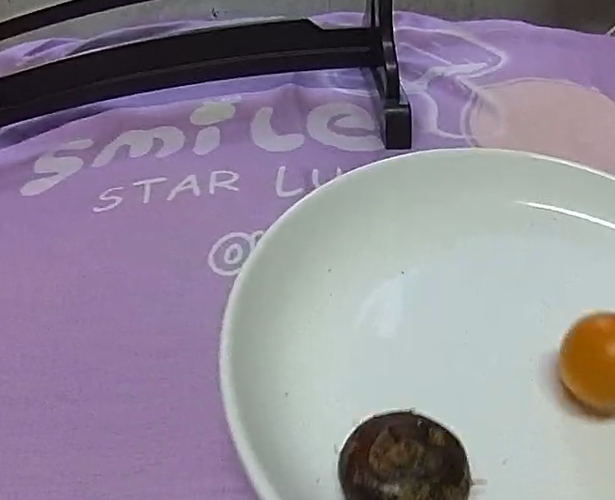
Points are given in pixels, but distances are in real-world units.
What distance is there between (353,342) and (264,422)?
0.205 ft

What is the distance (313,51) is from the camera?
0.389 meters

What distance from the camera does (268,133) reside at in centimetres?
36.5

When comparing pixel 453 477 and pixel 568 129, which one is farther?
pixel 568 129

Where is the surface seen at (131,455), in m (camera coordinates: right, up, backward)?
(-0.069, -0.076, -0.202)

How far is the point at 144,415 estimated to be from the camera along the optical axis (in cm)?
21.5

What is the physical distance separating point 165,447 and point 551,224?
21.5 centimetres

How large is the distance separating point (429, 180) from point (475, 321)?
0.081 meters

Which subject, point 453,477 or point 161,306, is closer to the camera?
point 453,477

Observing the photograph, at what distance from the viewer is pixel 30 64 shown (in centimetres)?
49.0

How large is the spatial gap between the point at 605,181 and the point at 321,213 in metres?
0.153

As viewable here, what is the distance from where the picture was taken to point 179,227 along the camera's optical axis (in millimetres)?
299

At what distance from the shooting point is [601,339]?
0.611 ft

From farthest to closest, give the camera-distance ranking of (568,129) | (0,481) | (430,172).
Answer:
(568,129) > (430,172) > (0,481)

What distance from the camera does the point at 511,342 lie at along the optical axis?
0.746 feet

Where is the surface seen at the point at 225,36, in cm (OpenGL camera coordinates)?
(-5.9, 15.5, -38.6)

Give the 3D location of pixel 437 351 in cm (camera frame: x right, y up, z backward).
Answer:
(5.3, -4.1, -22.5)

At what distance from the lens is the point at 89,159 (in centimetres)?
36.9

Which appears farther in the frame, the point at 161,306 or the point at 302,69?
the point at 302,69

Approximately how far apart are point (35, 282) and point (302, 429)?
0.572ft

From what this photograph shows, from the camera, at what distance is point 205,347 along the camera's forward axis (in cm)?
24.0

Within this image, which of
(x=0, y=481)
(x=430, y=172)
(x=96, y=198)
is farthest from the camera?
(x=96, y=198)

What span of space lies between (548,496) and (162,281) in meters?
0.197
